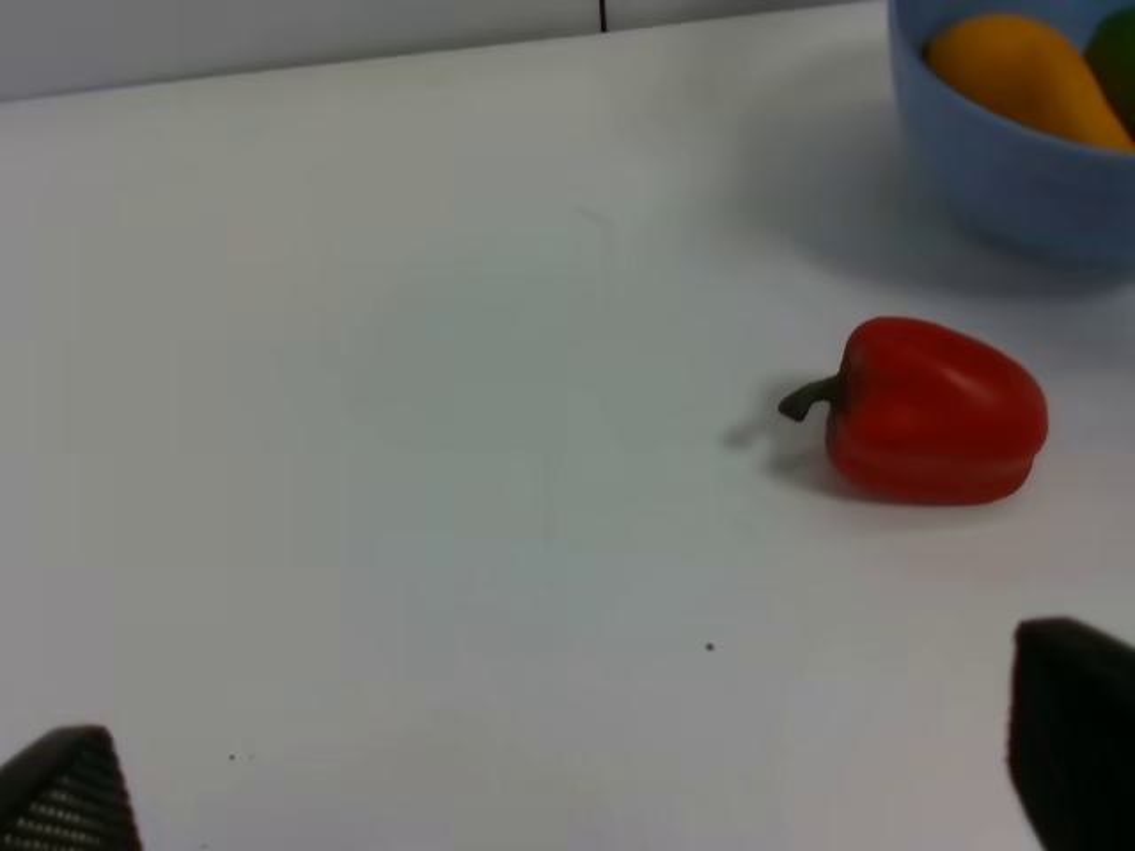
What's the range from the camera to the mango @ (1011, 62) (centimetres)? Number only. 49.3
The pepper @ (935, 417) — how wide is it in reality (centimetres)? Number only. 9.0
Depth reading at the pepper @ (935, 417) (centimetres)? Number only. 42.0
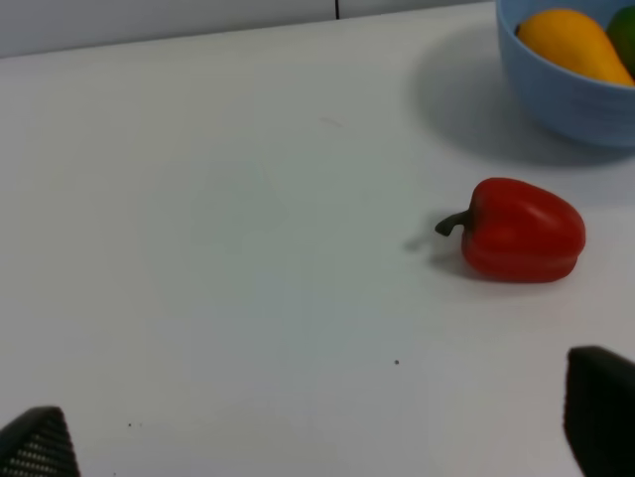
What's the range from the camera to the pepper @ (523, 234) (centimetres)? Number only. 42.0
Depth reading at the bowl @ (591, 111) (centimetres)? Number only. 46.1
